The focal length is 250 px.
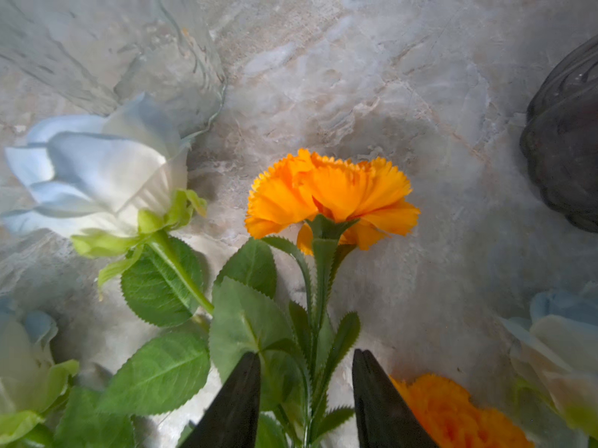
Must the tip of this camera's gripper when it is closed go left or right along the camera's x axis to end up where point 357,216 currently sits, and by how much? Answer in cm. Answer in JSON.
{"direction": "right", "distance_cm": 2.2}

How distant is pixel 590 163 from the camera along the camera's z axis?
4.45 inches

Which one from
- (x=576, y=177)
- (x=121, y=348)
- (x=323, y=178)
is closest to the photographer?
(x=323, y=178)

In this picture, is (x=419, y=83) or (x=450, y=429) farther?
(x=419, y=83)

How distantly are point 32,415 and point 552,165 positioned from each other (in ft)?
0.890

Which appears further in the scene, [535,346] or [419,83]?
[419,83]

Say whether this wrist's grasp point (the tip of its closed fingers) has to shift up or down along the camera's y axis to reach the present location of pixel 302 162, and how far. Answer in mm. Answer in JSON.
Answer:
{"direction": "up", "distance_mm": 72}

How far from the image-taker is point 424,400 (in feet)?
0.382

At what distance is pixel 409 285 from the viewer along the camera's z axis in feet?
0.458

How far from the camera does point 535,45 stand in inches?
6.13

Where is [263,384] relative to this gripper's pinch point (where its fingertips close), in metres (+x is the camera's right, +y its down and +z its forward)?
(-0.019, 0.021, 0.025)

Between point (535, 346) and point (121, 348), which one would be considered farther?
point (121, 348)

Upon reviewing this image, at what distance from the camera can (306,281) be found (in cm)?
13.7

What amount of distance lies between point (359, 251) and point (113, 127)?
0.419 ft

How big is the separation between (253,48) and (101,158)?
0.383ft

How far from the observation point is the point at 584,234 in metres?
0.138

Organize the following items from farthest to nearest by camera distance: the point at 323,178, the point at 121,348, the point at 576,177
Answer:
the point at 121,348
the point at 576,177
the point at 323,178

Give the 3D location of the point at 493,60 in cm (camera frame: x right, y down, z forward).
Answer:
(12.2, -9.6, 15.5)

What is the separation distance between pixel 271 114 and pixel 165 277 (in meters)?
0.108

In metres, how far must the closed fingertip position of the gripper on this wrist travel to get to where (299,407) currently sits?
0.042

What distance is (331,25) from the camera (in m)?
0.162

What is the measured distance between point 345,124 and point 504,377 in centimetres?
15.5

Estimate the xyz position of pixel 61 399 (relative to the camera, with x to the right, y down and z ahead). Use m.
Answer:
(-0.125, 0.086, 0.135)

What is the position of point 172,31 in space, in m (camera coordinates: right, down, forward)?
(-0.055, -0.079, 0.110)

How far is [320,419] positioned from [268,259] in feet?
0.251

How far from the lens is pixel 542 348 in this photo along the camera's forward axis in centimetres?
10.6

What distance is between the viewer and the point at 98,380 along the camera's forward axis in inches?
5.58
